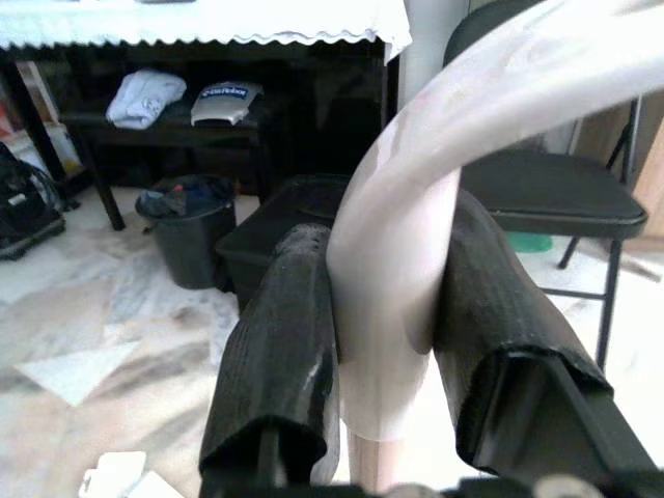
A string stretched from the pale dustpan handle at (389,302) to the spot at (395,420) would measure 4.3 centimeters.
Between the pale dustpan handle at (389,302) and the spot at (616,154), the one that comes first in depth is the pale dustpan handle at (389,302).
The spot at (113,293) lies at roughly 125.8 centimeters from the camera.
